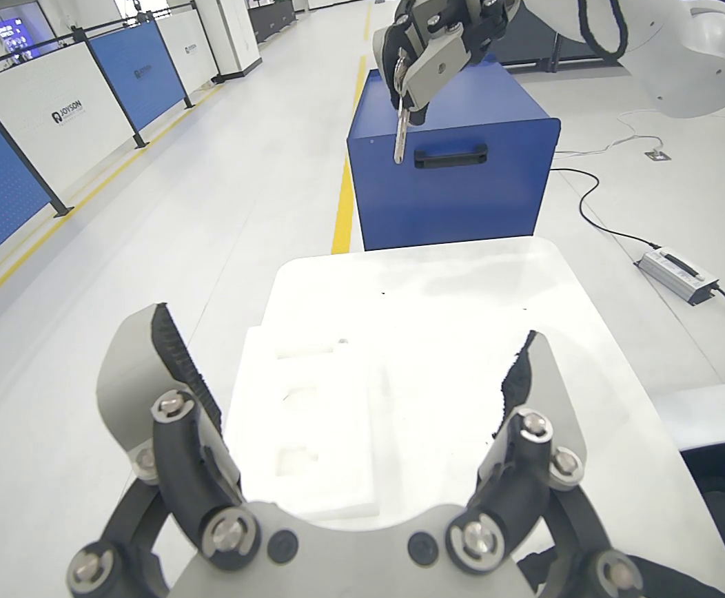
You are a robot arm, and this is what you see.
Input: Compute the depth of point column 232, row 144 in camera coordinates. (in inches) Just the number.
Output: 130.5
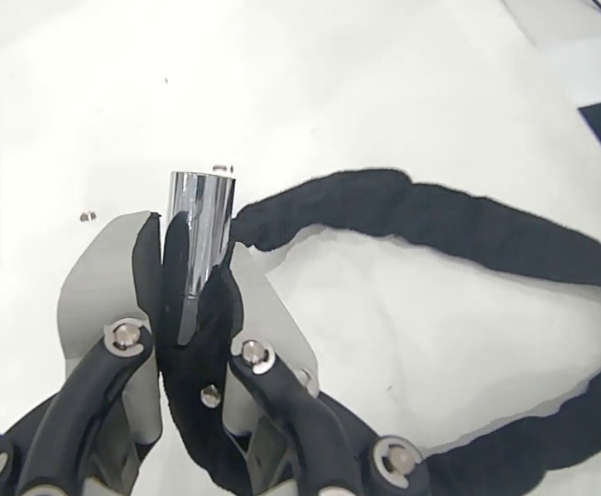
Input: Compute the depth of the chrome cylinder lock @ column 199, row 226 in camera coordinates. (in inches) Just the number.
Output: 4.4
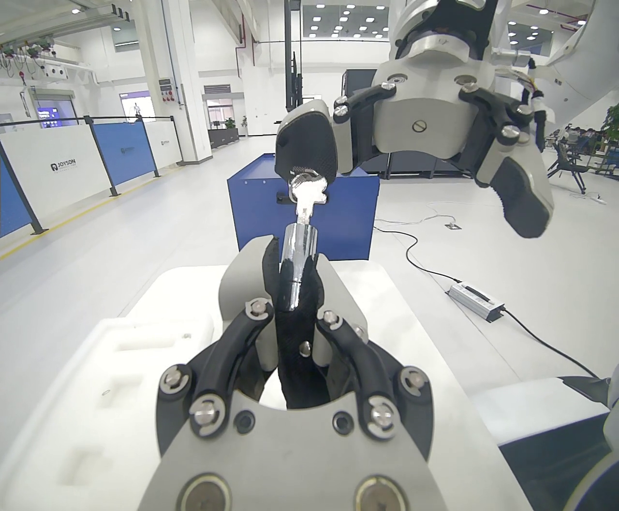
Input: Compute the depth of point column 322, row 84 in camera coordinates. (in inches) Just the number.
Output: 219.9
